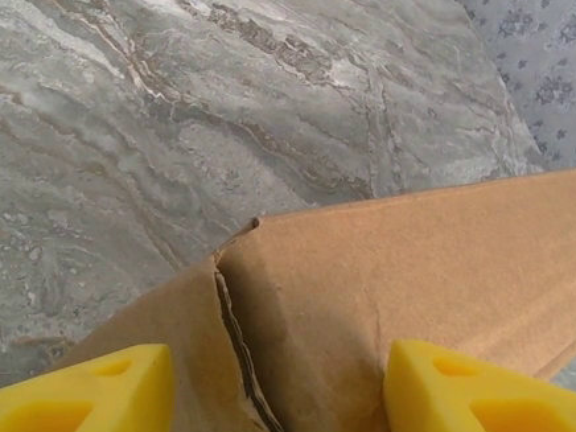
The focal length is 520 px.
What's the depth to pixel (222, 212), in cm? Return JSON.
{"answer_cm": 30.1}
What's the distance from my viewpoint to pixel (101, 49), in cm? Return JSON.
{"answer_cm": 28.9}
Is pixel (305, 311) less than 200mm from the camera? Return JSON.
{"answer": true}
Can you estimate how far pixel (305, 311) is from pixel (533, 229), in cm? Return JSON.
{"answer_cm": 10.7}
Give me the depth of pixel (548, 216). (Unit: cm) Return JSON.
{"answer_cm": 18.3}
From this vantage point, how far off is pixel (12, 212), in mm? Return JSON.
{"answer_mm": 224}
